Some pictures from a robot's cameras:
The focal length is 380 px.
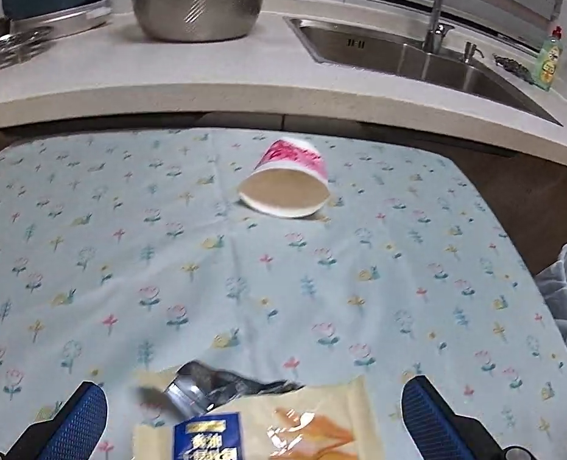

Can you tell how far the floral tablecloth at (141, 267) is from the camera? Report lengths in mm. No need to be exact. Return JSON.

{"result_mm": 292}

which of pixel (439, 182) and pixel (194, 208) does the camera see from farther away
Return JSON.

{"result": "pixel (439, 182)"}

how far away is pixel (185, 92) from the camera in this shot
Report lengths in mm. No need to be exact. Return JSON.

{"result_mm": 432}

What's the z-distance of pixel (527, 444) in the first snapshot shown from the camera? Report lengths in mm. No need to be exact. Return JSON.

{"result_mm": 206}

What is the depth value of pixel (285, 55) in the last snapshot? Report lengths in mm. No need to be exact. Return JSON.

{"result_mm": 554}

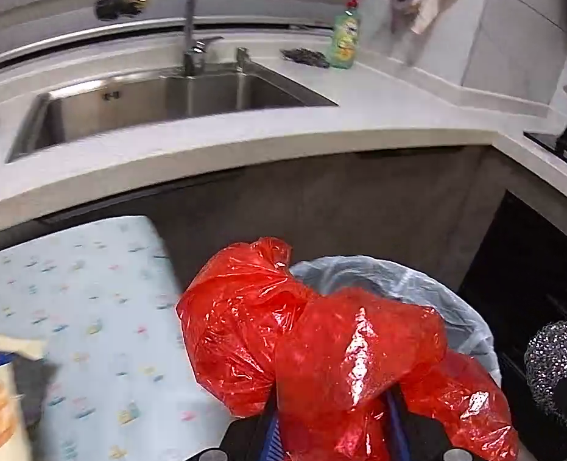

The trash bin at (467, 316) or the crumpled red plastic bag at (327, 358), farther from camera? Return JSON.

{"result": "trash bin"}

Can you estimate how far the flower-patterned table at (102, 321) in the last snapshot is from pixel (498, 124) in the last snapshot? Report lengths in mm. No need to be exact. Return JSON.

{"result_mm": 916}

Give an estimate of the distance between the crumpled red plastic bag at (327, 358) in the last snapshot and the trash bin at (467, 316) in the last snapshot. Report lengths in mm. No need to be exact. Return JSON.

{"result_mm": 317}

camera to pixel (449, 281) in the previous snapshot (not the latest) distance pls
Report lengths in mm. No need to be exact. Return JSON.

{"result_mm": 323}

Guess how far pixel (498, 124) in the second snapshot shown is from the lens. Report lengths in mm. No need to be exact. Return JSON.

{"result_mm": 800}

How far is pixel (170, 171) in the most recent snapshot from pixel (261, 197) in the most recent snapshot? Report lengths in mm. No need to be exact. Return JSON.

{"result_mm": 164}

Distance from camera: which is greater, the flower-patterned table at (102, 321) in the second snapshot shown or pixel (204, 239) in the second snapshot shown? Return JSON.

{"result": "pixel (204, 239) in the second snapshot shown"}

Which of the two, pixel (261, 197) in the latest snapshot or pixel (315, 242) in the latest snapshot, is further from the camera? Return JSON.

{"result": "pixel (315, 242) in the latest snapshot"}

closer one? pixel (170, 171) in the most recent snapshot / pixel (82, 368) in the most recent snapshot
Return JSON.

{"result": "pixel (82, 368) in the most recent snapshot"}

